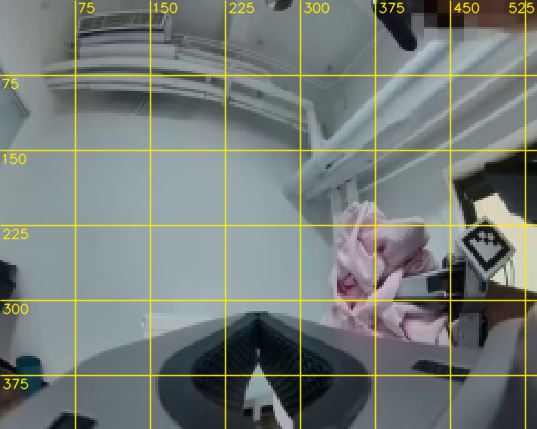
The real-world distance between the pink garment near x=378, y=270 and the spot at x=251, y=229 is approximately 1.24 meters.
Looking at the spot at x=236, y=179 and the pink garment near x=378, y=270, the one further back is the spot at x=236, y=179.
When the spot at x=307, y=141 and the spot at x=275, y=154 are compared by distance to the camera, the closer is the spot at x=275, y=154.
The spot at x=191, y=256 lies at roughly 1.16 meters from the camera.
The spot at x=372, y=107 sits 0.77 meters from the camera.
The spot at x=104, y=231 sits 0.96 meters from the camera.
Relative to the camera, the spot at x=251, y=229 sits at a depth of 1.41 meters.
